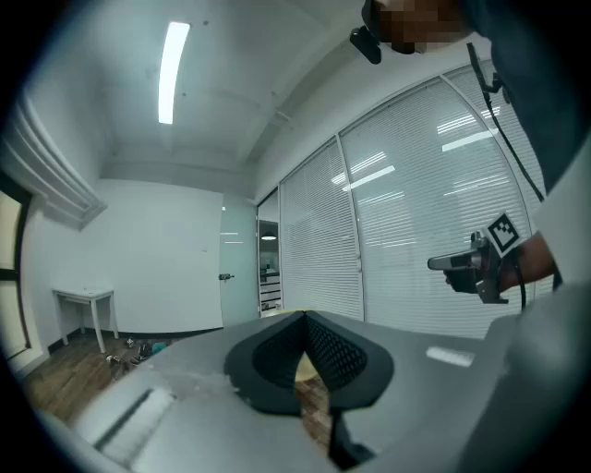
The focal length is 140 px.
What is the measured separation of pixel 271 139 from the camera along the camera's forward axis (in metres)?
2.360

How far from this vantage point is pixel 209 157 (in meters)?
2.325

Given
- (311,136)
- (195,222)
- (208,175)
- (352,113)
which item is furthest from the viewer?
(208,175)

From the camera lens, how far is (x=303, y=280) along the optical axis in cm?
149.2

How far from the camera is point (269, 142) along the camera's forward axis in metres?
2.428

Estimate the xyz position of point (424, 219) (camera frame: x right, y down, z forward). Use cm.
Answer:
(77.0, -11.3, 67.1)

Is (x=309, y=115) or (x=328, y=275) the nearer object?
(x=328, y=275)

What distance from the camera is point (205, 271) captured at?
199.9 centimetres

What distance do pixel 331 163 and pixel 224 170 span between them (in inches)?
91.10

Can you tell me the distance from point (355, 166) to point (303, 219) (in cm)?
77.2

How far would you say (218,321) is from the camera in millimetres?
1949

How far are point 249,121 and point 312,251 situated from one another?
2347 millimetres

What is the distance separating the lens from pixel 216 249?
2173mm

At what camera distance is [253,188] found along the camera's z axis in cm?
290.1

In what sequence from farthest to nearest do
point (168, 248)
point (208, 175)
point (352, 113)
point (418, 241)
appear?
1. point (208, 175)
2. point (168, 248)
3. point (352, 113)
4. point (418, 241)

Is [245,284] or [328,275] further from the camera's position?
[245,284]

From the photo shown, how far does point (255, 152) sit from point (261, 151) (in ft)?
0.464

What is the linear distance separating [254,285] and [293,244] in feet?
4.038

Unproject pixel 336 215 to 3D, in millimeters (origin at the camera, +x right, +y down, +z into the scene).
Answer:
(350, -199, 1211)

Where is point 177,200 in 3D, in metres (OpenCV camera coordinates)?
(-2.000, -0.620, 1.867)

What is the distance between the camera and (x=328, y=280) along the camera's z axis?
4.056 ft

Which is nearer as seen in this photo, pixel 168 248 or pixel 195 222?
pixel 168 248

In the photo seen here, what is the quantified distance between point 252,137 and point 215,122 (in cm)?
68.9
